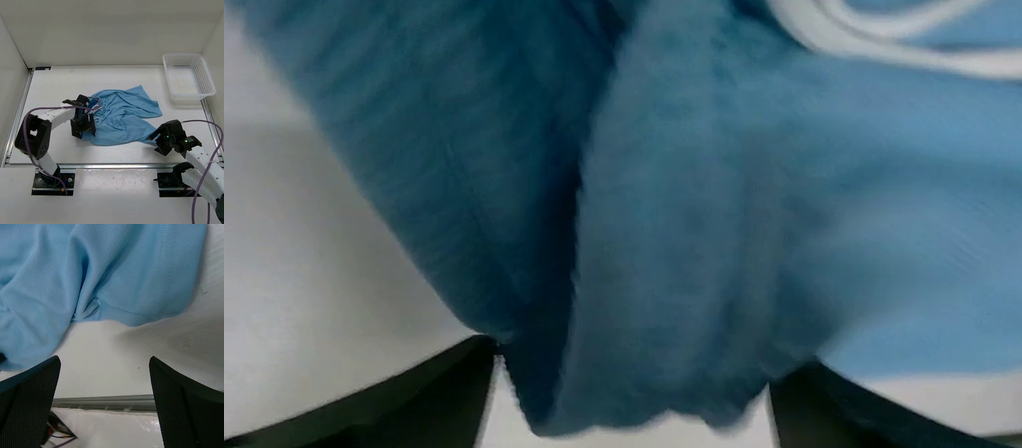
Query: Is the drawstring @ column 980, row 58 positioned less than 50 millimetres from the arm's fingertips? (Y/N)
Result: N.
